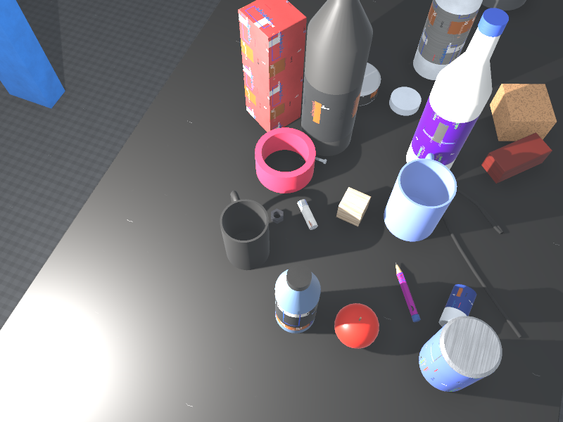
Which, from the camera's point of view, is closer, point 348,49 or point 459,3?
point 348,49

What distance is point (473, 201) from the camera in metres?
0.82

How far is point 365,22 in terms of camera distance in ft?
2.14

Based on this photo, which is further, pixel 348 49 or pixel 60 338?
pixel 60 338

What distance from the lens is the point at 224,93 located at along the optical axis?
36.46 inches

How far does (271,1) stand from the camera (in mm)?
722

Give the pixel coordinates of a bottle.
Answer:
[459,95]

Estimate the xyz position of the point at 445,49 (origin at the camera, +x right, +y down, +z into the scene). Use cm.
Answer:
(28.4, -28.0, 87.8)

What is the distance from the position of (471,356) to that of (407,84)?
532mm

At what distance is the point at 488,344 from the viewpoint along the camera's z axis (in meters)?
0.60

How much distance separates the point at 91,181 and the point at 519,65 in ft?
4.14

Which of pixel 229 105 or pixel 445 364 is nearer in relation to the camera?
pixel 445 364

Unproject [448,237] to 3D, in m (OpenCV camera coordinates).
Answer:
(0.262, 0.041, 0.791)

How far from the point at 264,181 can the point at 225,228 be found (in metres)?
0.13

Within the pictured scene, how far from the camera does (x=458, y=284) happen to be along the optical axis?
72.7 centimetres

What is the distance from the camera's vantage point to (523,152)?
822 millimetres

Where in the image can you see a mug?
(424,190)

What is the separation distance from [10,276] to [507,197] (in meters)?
1.34

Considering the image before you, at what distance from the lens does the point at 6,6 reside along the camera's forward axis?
1434 millimetres
